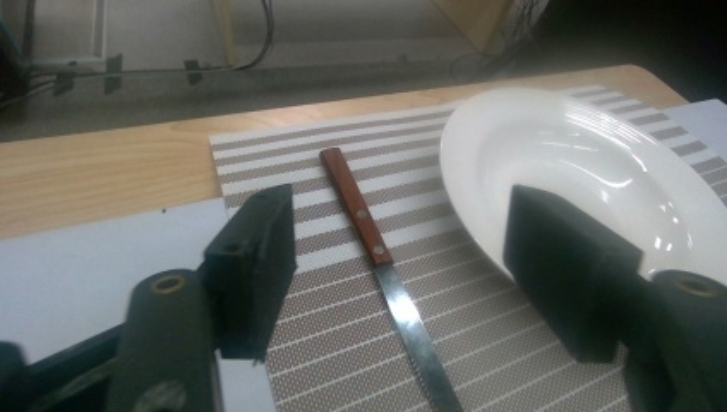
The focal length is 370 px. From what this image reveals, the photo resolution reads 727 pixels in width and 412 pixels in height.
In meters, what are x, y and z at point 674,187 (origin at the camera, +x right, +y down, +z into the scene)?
(0.237, -0.014, 0.281)

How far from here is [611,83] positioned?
46.4 cm

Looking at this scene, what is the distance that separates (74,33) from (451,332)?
1.799 m

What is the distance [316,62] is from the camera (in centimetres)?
155.9

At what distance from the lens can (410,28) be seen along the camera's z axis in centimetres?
184.0

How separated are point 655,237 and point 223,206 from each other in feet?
0.984

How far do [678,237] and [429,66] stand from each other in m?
1.544

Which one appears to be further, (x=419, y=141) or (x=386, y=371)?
(x=419, y=141)

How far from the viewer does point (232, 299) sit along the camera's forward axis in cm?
7.1

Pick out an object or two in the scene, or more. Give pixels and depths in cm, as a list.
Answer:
- knife (369, 232): 23.5 cm
- plate (583, 162): 30.7 cm

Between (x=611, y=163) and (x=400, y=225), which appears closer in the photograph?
(x=400, y=225)

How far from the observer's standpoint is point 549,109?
12.16 inches

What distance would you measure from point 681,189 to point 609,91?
0.213 metres

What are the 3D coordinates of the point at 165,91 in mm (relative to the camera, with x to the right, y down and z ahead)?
(-704, -406, 1313)

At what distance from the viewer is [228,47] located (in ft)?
4.822

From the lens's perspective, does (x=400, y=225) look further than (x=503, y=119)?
No

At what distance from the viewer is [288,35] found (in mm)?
1654

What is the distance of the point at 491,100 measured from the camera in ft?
0.971
